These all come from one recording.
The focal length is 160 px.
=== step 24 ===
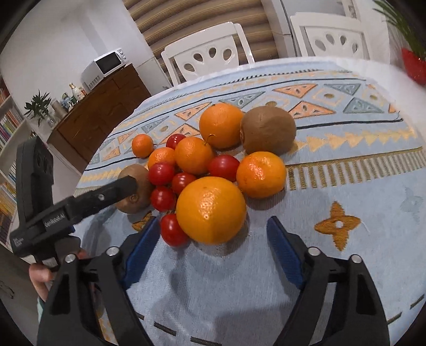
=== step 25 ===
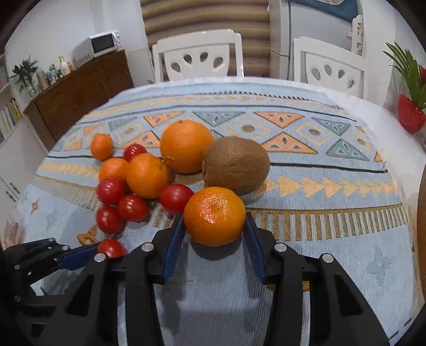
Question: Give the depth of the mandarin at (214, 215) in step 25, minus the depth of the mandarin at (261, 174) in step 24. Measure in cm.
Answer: -2.6 centimetres

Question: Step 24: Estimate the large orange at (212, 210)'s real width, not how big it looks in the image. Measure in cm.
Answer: 5.5 centimetres

